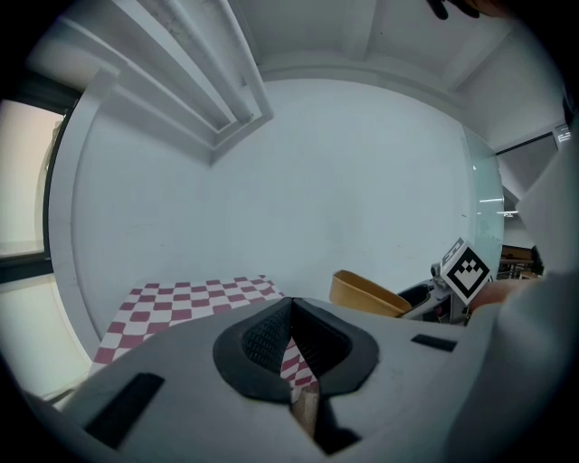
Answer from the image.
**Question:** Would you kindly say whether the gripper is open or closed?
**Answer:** Closed or nearly closed

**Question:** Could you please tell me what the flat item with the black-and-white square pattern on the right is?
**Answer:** It looks like a square fiducial marker, the kind used for visual tracking.

**Question:** the surface at (336, 228) further than 44 inches from cam
Write 1 for yes and 0 for no.
**Answer:** 0

**Question:** Let me check the distance from the surface at (361, 260) to the checked cloth @ (180, 303).
**Answer:** Close to 42.3 inches.

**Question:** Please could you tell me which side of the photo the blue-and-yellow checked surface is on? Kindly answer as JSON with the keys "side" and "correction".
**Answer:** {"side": "left of centre", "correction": "The checked surface is dark pink and white, not blue and yellow."}

